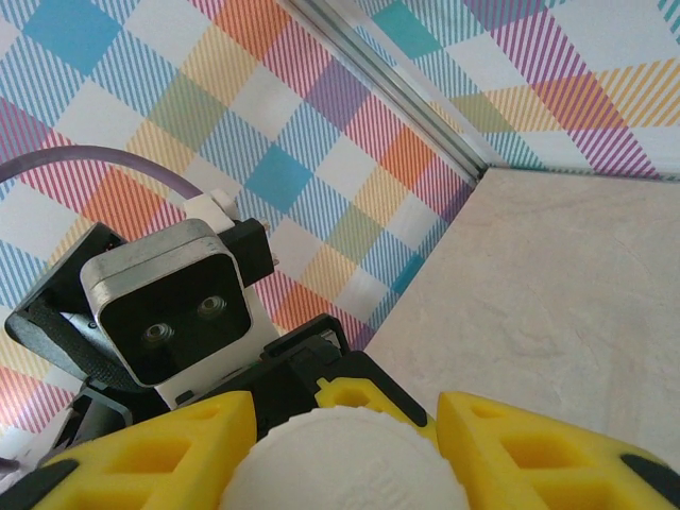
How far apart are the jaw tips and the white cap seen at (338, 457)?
The white cap seen at (338, 457) is 0.9 in away.
